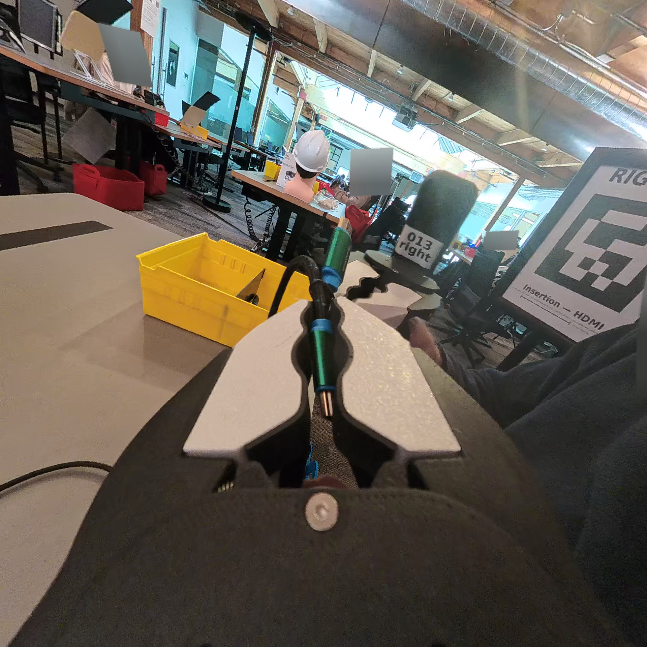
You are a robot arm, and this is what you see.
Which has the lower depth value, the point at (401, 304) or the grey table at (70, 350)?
point at (401, 304)
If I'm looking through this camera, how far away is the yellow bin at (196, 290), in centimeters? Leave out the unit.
41.0
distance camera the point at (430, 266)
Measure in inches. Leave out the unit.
10.3
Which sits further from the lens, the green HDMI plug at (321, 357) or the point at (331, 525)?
green HDMI plug at (321, 357)
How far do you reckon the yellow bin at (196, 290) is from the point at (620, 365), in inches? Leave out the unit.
20.5
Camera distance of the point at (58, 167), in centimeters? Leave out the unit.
257.1
